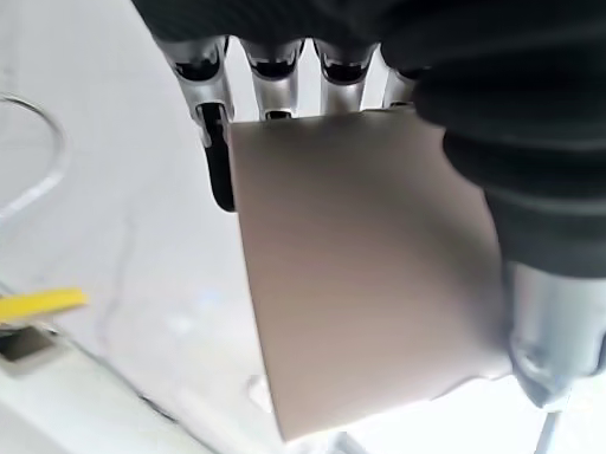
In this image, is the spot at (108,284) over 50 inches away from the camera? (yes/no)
No

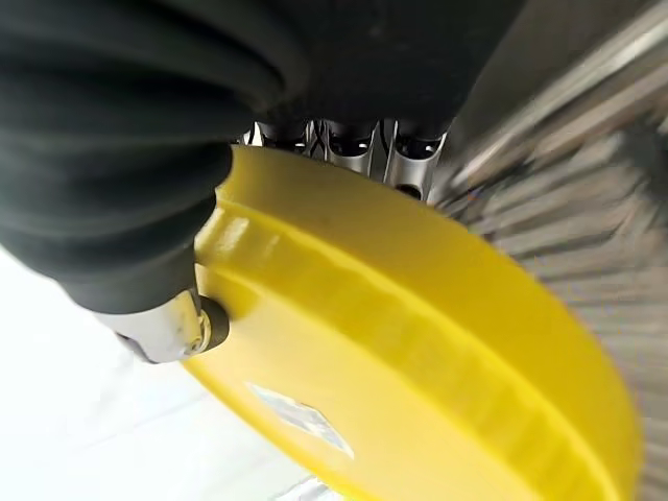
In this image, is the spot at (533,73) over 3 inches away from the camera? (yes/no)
Yes

